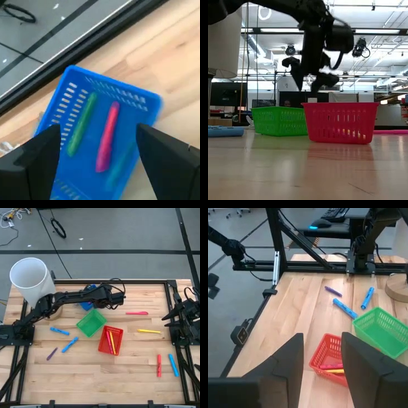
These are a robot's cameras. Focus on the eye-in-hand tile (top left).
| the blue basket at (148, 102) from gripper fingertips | 3.4 inches. |
